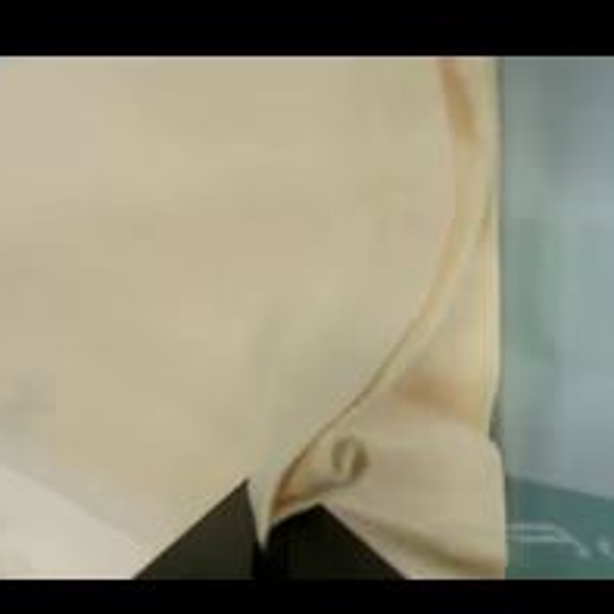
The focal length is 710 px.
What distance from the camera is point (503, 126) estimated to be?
174 millimetres

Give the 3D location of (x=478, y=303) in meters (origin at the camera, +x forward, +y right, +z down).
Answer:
(0.194, 0.046, -0.001)

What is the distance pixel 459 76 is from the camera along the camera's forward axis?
0.571 ft

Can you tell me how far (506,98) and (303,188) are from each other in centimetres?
5.8

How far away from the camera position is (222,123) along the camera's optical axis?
20.5 cm

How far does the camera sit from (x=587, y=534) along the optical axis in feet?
0.678

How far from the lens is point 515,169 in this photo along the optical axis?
0.581ft

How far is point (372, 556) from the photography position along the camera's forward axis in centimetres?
13.9

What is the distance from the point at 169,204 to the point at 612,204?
12.0 cm

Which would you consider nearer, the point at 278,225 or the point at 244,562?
the point at 244,562

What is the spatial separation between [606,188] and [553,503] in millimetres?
92

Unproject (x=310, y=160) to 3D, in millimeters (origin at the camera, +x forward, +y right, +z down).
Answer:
(200, 1, -40)

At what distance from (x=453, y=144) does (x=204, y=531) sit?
0.360 ft

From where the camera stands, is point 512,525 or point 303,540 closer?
point 303,540

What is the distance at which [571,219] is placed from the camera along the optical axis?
175mm

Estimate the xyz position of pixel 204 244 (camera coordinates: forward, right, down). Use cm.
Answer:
(21.8, -3.1, -1.9)

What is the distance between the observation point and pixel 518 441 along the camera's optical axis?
20.5 centimetres

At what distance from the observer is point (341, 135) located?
19.4 cm

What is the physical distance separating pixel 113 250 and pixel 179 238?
0.024 metres

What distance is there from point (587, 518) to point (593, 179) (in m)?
0.097
